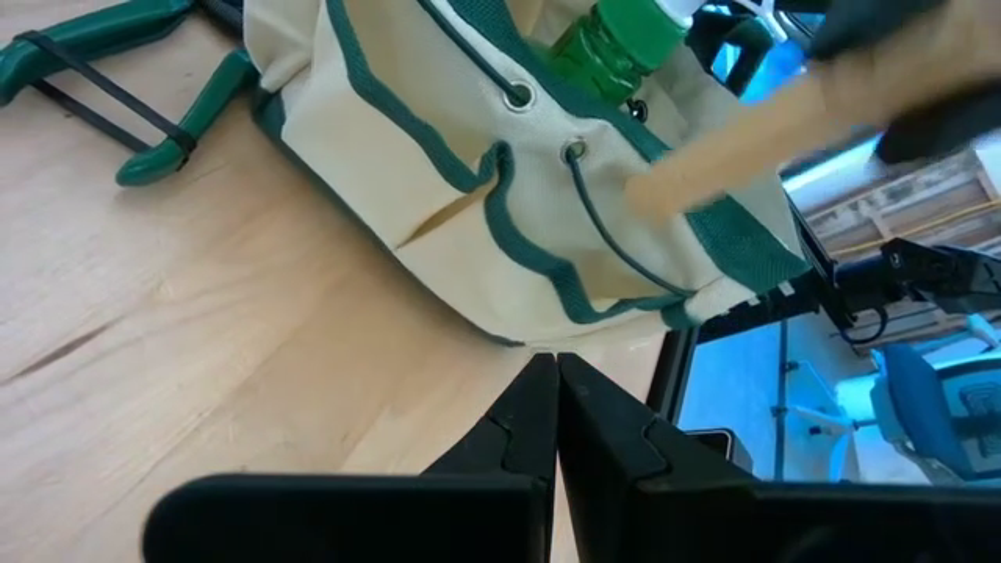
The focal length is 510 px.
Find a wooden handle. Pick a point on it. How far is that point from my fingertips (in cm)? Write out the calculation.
Where the fingertips would meet: pixel (552, 375), depth ~ 11.0 cm
Wooden handle: pixel (881, 80), depth ~ 8.3 cm
Forward = object depth - fingertip depth = 8.3 - 11.0 = -2.7 cm
Right of the fingertips ~ 5.2 cm
Down from the fingertips ~ -5.3 cm
Total distance = sqrt(forward**2 + right**2 + down**2) = sqrt((-2.7)**2 + 5.2**2 + (-5.3)**2) = 7.9 cm
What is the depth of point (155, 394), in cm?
16.0
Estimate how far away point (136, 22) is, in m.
0.18
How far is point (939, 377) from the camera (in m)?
2.28
